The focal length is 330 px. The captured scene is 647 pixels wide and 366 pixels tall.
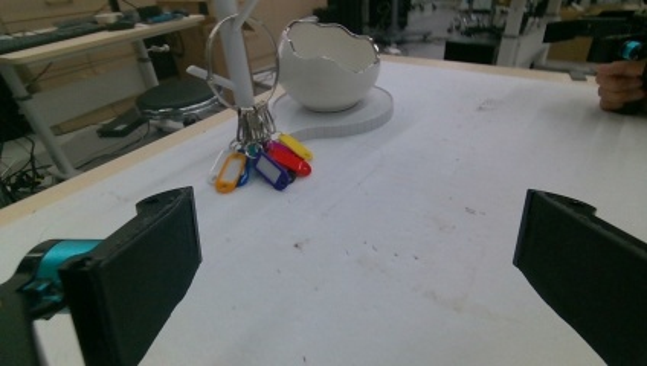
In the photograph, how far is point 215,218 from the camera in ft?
0.957

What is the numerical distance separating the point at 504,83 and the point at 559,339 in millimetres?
459

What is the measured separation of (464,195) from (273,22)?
264.4cm

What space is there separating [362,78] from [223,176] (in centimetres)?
19.9

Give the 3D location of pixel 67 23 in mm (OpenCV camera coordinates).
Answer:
(-1164, -727, 1495)

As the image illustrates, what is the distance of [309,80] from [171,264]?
34.8cm

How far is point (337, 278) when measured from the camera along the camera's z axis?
0.752 ft

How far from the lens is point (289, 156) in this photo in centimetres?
34.2

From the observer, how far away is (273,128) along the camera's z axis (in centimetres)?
36.3

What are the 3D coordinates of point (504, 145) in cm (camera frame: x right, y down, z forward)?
(20.0, -4.2, 36.6)

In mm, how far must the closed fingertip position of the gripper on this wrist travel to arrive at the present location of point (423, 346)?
120

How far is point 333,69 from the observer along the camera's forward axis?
1.243 ft

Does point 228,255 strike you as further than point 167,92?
No

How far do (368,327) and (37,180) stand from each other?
6.366ft

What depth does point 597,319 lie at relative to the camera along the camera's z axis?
6.8 cm

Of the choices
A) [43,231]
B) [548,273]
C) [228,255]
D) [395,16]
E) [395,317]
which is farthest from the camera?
[395,16]

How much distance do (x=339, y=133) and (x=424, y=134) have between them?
0.103 metres

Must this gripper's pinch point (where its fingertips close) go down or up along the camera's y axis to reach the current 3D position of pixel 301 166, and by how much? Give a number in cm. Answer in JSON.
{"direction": "up", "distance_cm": 2.4}

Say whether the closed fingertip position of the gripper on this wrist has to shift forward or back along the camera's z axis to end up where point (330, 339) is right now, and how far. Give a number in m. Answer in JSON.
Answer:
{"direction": "forward", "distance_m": 0.078}

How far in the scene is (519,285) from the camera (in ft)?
0.700

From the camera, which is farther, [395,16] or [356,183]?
[395,16]

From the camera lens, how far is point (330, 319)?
203mm

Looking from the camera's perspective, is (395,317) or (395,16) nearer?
(395,317)

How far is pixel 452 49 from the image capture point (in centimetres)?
203.1

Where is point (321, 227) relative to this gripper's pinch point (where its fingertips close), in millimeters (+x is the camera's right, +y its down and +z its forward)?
(-12, 29, 159)

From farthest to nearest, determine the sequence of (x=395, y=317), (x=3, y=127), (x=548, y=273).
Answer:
(x=3, y=127) > (x=395, y=317) > (x=548, y=273)

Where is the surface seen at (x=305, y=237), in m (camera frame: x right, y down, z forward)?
(-0.014, 0.043, 0.265)
